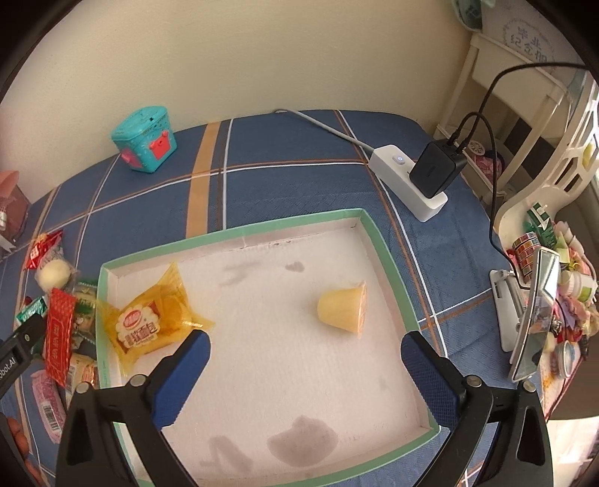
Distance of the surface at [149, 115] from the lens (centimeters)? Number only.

21.3

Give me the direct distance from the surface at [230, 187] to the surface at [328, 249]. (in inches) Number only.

5.4

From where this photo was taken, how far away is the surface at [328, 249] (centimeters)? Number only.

22.8

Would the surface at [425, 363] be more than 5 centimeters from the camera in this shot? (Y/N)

Y.

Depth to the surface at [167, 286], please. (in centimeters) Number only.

15.8

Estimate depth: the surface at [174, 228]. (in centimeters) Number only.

22.7

